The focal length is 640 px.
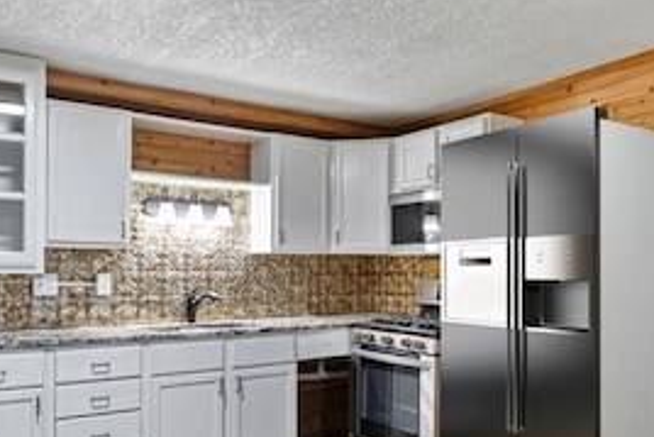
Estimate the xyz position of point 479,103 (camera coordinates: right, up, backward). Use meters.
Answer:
(1.01, 0.73, -4.37)

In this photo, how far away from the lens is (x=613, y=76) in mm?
3503

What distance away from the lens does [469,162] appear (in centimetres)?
332

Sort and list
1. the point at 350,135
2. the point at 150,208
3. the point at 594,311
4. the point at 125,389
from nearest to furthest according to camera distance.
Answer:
1. the point at 594,311
2. the point at 125,389
3. the point at 150,208
4. the point at 350,135

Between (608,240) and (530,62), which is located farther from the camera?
(530,62)

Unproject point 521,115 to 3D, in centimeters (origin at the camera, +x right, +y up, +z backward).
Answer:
(120, 61, -408)

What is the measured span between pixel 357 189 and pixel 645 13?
216cm

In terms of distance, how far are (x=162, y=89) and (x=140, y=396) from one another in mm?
1846

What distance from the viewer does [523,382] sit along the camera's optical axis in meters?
2.92

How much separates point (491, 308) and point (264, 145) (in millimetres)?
2028

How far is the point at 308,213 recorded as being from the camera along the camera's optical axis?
447cm

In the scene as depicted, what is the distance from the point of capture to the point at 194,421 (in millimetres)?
3468

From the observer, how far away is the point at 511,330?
2985mm

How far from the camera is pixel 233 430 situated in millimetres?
3593

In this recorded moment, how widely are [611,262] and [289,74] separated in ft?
6.50

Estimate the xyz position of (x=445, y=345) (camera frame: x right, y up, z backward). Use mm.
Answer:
(624, -686, -3333)

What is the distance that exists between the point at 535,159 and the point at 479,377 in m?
1.08

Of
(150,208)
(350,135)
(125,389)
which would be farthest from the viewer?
(350,135)

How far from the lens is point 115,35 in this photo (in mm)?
3095

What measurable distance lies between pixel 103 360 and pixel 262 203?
1.61 metres

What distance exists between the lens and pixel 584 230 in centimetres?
274

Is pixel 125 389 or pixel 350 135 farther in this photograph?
pixel 350 135
